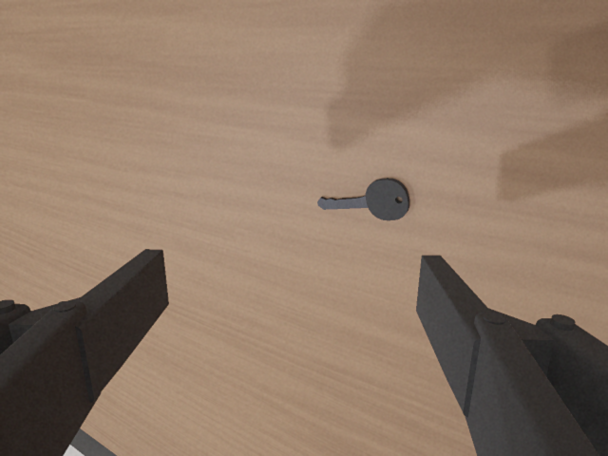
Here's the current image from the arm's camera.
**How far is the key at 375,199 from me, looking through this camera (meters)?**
0.22

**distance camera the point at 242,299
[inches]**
13

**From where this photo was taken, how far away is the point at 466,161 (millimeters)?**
188

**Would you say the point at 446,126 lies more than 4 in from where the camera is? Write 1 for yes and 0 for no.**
1

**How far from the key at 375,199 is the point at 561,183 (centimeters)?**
9

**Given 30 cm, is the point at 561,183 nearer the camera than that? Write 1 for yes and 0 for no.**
1

